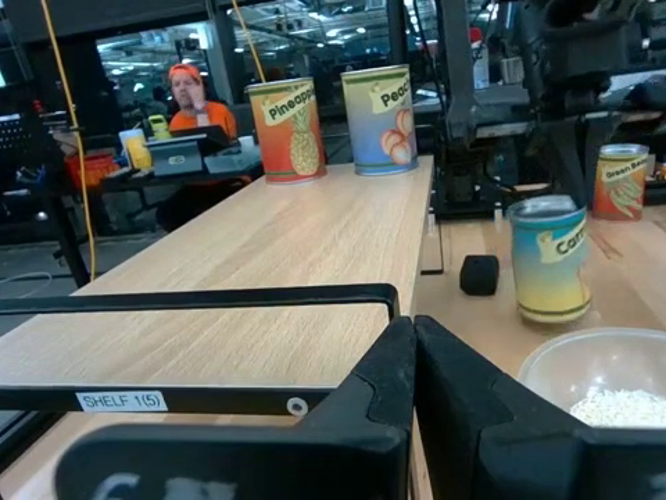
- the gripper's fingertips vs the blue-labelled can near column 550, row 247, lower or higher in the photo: lower
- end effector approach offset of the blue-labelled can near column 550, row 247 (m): 0.269
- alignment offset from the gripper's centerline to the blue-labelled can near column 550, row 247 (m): right by 0.146, down by 0.071
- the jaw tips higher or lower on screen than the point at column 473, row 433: higher
